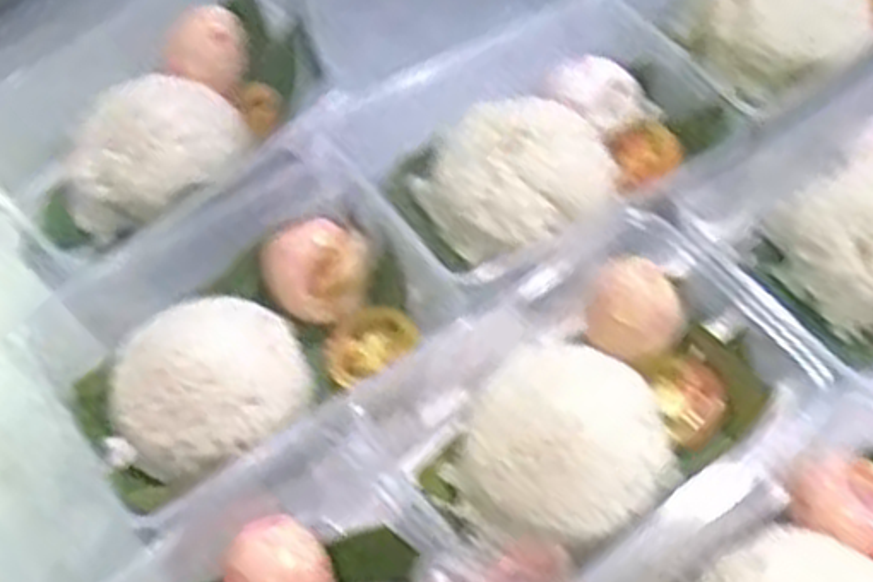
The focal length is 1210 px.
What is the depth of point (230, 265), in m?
0.506
